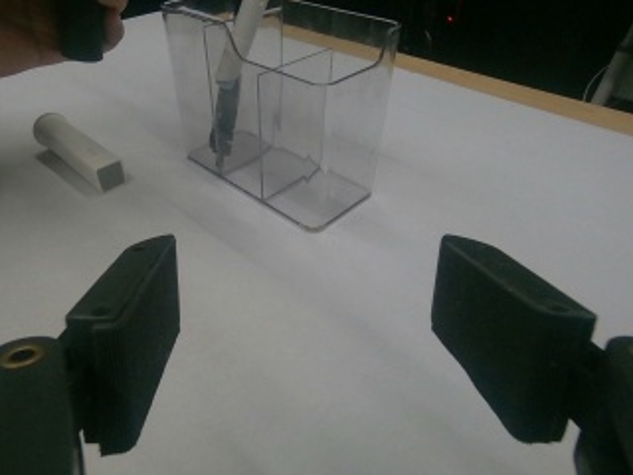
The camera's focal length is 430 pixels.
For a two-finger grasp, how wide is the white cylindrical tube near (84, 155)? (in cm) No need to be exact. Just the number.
2
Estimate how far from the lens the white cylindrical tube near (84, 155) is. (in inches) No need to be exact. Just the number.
11
